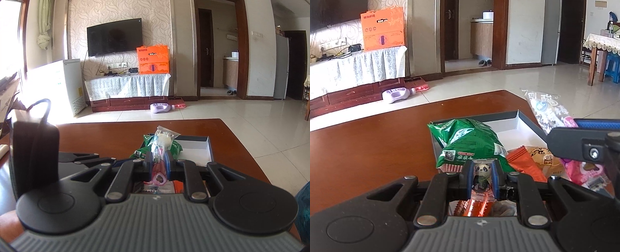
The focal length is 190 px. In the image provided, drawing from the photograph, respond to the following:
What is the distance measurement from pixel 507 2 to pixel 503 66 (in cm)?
102.8

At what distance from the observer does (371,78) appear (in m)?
1.63

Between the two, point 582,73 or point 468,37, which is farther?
point 468,37

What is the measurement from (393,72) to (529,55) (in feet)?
7.49

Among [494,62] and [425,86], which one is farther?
[494,62]

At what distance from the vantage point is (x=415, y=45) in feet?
6.75

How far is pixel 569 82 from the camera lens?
232.5cm

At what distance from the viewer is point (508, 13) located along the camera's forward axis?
2.40 m

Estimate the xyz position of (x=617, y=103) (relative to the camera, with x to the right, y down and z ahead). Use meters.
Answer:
(1.856, -0.268, 1.723)

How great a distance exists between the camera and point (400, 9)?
139.9 centimetres

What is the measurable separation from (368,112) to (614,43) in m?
2.94

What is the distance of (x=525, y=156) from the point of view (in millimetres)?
210

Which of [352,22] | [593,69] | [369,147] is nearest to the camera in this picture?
[369,147]

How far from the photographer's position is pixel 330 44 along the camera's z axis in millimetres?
1589

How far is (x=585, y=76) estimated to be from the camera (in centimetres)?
272.0

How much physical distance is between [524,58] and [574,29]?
207.8 centimetres

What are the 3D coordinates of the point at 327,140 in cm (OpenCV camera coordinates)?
(-31.4, 3.6, 34.2)

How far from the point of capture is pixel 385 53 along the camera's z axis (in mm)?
1559

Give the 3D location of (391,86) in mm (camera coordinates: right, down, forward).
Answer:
(-754, -391, 1775)

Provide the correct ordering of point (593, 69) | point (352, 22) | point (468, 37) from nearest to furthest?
point (352, 22) → point (593, 69) → point (468, 37)

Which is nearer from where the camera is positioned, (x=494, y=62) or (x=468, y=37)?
(x=494, y=62)

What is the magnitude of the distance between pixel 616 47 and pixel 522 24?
1.52 m

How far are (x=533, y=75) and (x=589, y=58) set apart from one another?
89.09 inches
